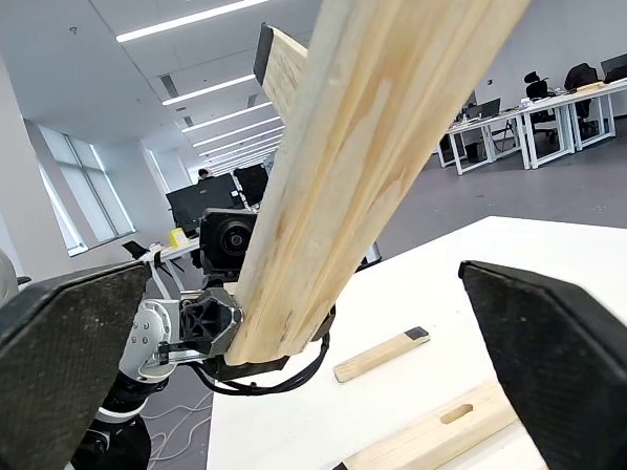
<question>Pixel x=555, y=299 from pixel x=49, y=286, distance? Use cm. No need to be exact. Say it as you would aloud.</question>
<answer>Ten centimetres.</answer>
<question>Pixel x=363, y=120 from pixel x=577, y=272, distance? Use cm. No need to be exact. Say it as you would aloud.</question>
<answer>Fifty-two centimetres.</answer>
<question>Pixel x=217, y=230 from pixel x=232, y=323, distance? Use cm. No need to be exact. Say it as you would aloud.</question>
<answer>Nine centimetres.</answer>
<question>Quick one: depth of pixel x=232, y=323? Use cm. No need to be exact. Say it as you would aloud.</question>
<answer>Fourteen centimetres.</answer>
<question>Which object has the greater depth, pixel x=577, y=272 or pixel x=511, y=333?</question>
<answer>Pixel x=577, y=272.</answer>
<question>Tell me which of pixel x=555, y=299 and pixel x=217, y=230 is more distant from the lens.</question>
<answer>Pixel x=217, y=230.</answer>
